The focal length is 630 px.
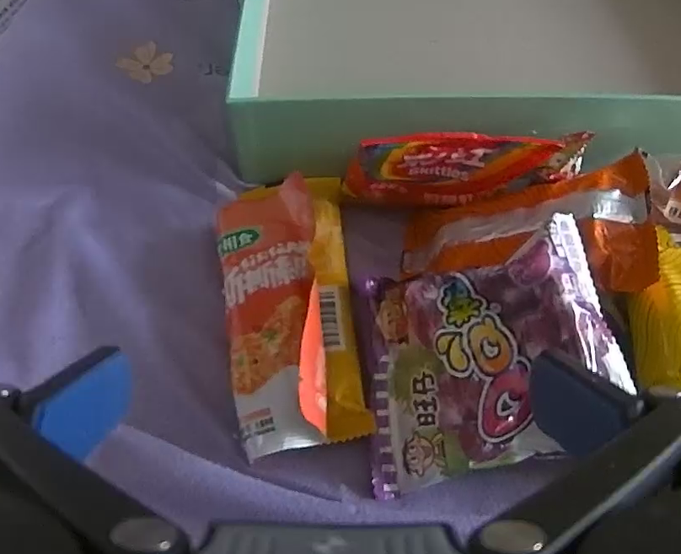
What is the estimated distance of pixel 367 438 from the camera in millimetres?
245

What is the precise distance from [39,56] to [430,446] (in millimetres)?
371

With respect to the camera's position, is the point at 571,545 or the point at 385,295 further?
the point at 385,295

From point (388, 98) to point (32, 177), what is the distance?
209 mm

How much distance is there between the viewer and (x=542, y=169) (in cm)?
26.3

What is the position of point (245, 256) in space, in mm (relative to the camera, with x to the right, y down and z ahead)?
(-42, -9, 275)

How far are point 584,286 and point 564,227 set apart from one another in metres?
0.025

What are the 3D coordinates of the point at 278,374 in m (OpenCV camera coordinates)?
(-0.023, 0.038, 0.238)

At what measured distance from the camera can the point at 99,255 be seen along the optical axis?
29.8 centimetres

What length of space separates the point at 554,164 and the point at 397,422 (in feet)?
0.420

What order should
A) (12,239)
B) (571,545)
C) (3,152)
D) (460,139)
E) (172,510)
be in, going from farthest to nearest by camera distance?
(3,152)
(12,239)
(460,139)
(172,510)
(571,545)

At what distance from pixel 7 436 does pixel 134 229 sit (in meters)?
0.240

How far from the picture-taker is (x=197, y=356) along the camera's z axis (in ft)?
0.880

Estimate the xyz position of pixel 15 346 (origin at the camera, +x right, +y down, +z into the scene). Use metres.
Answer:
(-0.154, 0.037, 0.272)

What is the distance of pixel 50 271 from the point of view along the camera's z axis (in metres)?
0.295

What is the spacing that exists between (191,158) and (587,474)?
0.950ft

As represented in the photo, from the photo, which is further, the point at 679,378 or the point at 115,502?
the point at 679,378

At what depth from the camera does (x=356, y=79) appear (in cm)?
36.3

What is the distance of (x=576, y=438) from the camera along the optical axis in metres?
0.113

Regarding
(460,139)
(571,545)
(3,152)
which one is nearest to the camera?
(571,545)

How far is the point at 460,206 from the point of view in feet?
0.926

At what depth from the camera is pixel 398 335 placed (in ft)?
0.828

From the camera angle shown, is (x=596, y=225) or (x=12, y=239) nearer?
(x=596, y=225)
